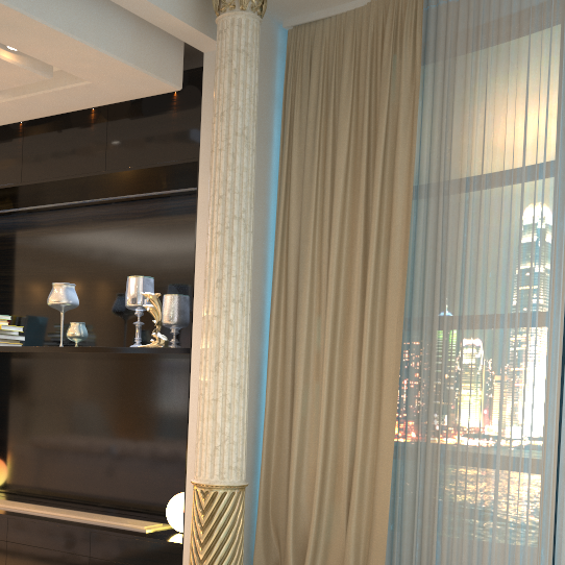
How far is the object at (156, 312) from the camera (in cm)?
480.8
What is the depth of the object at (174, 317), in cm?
503.2
